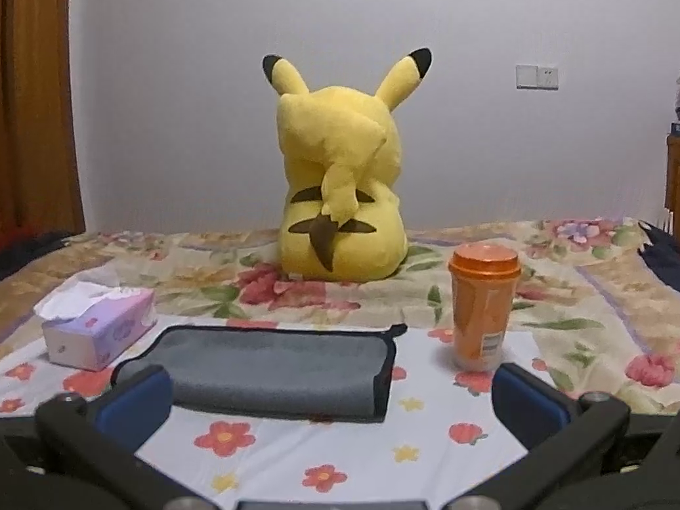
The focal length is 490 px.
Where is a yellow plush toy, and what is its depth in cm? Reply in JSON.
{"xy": [337, 136], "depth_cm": 79.2}
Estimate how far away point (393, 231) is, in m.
0.89
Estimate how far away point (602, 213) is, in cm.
174.1
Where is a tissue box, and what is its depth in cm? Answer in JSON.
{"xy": [96, 337], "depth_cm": 52.5}
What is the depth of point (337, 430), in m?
0.43
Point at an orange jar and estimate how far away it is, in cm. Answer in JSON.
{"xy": [483, 269], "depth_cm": 48.9}
